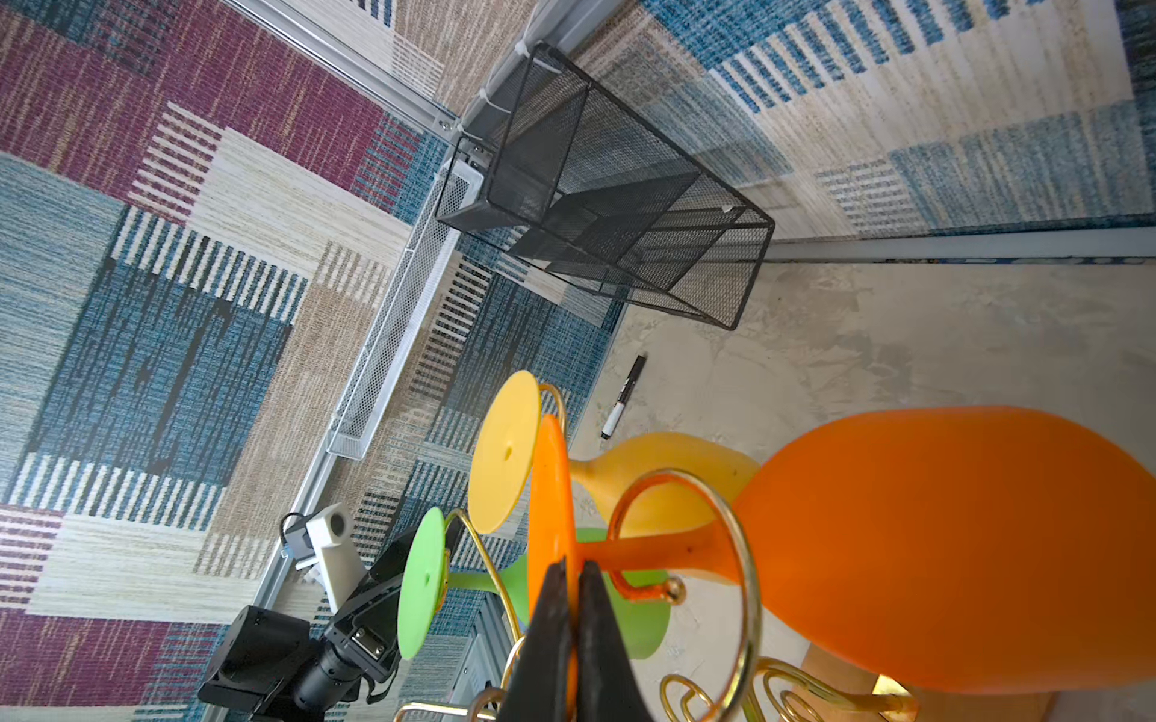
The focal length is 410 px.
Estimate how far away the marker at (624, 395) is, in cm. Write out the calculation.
Real size: about 14.7 cm
Edge pixels: (604, 438), (643, 356)
Apparent size = sqrt((643 - 604)^2 + (438 - 356)^2) = 91 px
Distance from the camera = focal length * real size / apparent size = 410 * 14.7 / 91 = 66.2 cm
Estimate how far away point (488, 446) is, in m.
0.221
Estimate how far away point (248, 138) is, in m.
0.566
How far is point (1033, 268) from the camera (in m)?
0.323
